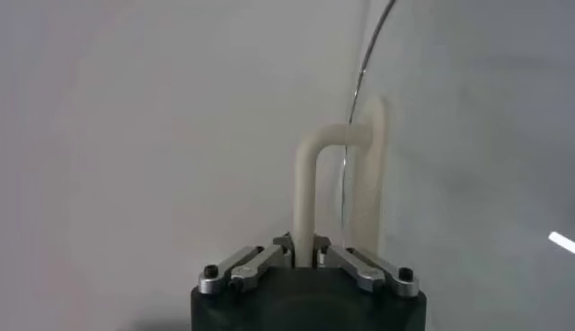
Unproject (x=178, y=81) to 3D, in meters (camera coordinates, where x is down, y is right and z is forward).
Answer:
(-0.133, -0.173, 0.461)

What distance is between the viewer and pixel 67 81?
43.9cm

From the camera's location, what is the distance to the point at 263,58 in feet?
1.550

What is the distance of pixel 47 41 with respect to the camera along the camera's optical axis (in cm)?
42.9

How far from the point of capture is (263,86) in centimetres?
48.1

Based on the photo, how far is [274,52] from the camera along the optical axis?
47.2 cm

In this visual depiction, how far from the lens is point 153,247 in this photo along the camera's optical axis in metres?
0.515

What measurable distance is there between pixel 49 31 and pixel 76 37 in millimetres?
36

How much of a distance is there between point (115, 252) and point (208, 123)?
278 millimetres

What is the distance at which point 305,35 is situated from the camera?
46.7cm

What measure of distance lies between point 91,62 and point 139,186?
0.660 ft

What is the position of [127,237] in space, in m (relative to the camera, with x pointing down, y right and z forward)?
(0.120, -0.278, 0.504)

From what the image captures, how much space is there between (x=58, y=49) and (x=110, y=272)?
0.369 meters

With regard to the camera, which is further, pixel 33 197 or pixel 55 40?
pixel 33 197

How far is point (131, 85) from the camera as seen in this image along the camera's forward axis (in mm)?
452

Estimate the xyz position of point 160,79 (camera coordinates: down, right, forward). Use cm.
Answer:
(-13.5, -20.0, 45.7)

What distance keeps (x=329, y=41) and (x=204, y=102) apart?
0.222m

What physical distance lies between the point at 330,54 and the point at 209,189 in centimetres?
30.0

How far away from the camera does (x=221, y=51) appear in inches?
18.20

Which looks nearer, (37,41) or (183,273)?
(37,41)

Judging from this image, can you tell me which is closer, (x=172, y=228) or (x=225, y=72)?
(x=225, y=72)
